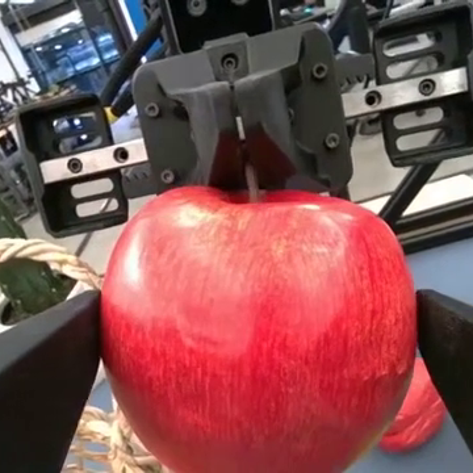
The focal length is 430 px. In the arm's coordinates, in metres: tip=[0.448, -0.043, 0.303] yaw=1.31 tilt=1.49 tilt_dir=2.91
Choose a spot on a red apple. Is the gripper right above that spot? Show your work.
Red apple: at (259, 300)
Going straight down, the gripper lands at: (256, 314)
Error right in the picture ~ 0.003 m
Error up in the picture ~ -0.021 m (measured in the arm's xy plane; from this camera angle, the point appears above the landing spot)
Picture right, in the arm's axes = (cos(yaw), sin(yaw)) = (cos(1.31), sin(1.31)) = (0.258, 0.966)
Picture up, in the arm's axes = (-sin(yaw), cos(yaw)) = (-0.966, 0.258)
Move = error right * picture right + error up * picture up = 0.003 * (0.258, 0.966) + (-0.021) * (-0.966, 0.258) = (0.021, -0.003) m
Goal = tip + move = (0.448, -0.043) + (0.021, -0.003) = (0.469, -0.046) m
Distance to move = sqrt(0.021**2 + (-0.003)**2) = 0.021 m
Lined up (within 0.02 m)? 0.021 >= 0.02, so no
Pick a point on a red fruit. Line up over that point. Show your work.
Red fruit: at (419, 418)
Going straight down, the gripper lands at: (256, 314)
Error right in the picture ~ 0.078 m
Error up in the picture ~ 0.165 m (measured in the arm's xy plane; from this camera angle, the point appears below the landing spot)
Picture right, in the arm's axes = (cos(yaw), sin(yaw)) = (cos(1.31), sin(1.31)) = (0.258, 0.966)
Picture up, in the arm's axes = (-sin(yaw), cos(yaw)) = (-0.966, 0.258)
Move = error right * picture right + error up * picture up = 0.078 * (0.258, 0.966) + 0.165 * (-0.966, 0.258) = (-0.139, 0.118) m
Goal = tip + move = (0.448, -0.043) + (-0.139, 0.118) = (0.309, 0.075) m
Distance to move = sqrt((-0.139)**2 + 0.118**2) = 0.182 m
Lined up before the move (within 0.02 m)? 0.182 >= 0.02, so no
